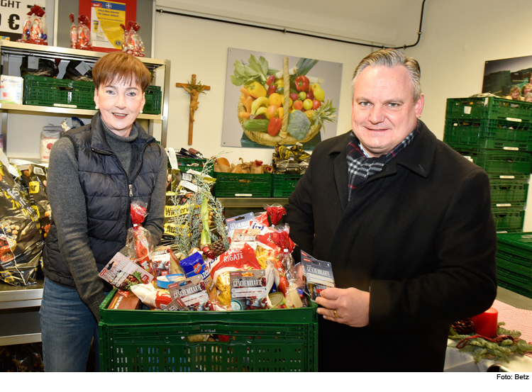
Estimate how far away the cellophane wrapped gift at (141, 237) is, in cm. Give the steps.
Opposite edges: (137, 201), (140, 266)
Actual span ≈ 20.0 cm
Apparent span = √((140 - 137)² + (266 - 201)²) = 65 px
Focal length ≈ 380 px
Distance from the camera = focal length · actual span / apparent span = 380 · 20.0 / 65 = 116.9 cm
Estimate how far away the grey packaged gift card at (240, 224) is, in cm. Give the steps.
Opposite edges: (227, 227), (255, 219)
Actual span ≈ 9.3 cm
Apparent span = √((255 - 227)² + (227 - 219)²) = 29 px
Distance from the camera = focal length · actual span / apparent span = 380 · 9.3 / 29 = 121.9 cm
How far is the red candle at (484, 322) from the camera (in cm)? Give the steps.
Opposite edges: (491, 307), (491, 338)
Actual span ≈ 12.1 cm
Apparent span = 338 - 307 = 31 px
Distance from the camera = focal length · actual span / apparent span = 380 · 12.1 / 31 = 148.3 cm
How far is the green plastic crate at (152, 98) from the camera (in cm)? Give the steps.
Opposite edges: (153, 85), (151, 114)
Actual span ≈ 23.4 cm
Apparent span = √((153 - 151)² + (114 - 85)²) = 29 px
Distance from the camera = focal length · actual span / apparent span = 380 · 23.4 / 29 = 306.6 cm
